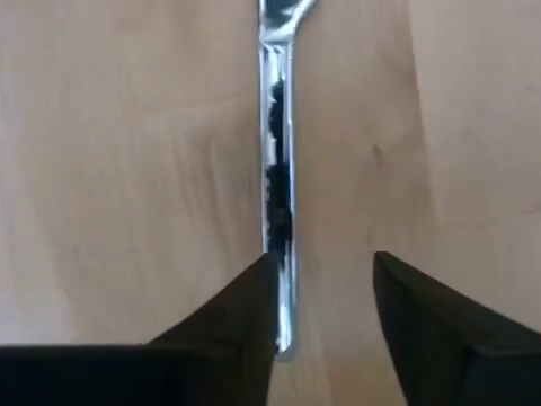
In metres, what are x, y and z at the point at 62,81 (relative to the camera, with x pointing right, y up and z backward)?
(-0.067, 0.039, -0.120)

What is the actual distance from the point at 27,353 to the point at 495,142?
0.407 ft

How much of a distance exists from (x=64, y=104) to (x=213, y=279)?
7.6 centimetres

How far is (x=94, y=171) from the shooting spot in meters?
0.12

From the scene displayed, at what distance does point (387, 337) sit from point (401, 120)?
65 millimetres

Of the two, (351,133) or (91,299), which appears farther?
(91,299)

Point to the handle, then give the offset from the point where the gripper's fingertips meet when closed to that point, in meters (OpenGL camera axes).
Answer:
[276,158], offset (-0.014, 0.033, -0.008)

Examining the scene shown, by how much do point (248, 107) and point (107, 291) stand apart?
83mm

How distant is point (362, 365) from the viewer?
13.0cm

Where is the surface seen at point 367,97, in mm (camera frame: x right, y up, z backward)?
(30, 33, -111)

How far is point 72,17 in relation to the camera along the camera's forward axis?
11.6cm

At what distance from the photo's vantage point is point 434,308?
0.07 meters

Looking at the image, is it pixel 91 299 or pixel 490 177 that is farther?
pixel 91 299

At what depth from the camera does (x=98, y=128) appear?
122 mm

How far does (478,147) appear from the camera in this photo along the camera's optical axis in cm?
11.1

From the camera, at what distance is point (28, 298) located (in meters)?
0.14

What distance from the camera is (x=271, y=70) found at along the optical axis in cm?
11.2

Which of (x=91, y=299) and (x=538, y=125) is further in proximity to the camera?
(x=91, y=299)
